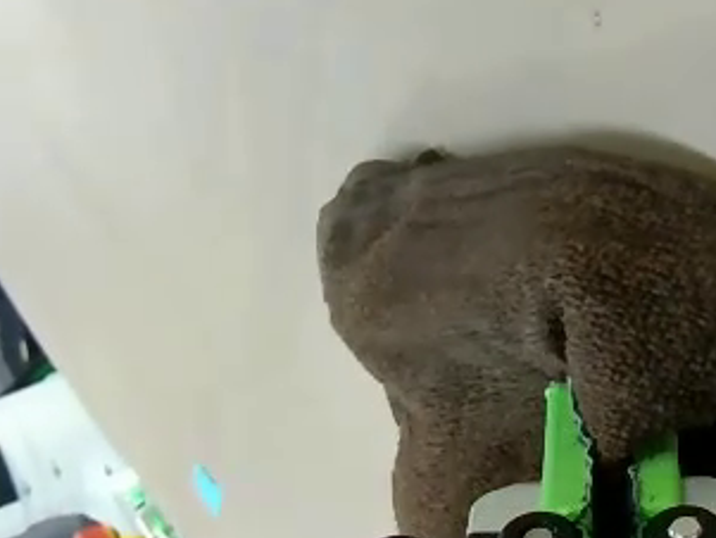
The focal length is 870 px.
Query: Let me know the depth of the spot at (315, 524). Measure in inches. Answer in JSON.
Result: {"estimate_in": 13.1}
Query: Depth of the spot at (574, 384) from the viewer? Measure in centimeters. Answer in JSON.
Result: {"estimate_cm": 12.9}
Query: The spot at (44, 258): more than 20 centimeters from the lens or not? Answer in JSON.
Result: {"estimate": true}
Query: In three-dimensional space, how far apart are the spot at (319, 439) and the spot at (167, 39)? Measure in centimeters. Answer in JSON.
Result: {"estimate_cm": 15.6}
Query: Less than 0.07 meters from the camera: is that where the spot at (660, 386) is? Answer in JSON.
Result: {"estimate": false}
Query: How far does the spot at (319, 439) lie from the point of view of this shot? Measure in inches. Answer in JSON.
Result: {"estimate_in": 12.1}
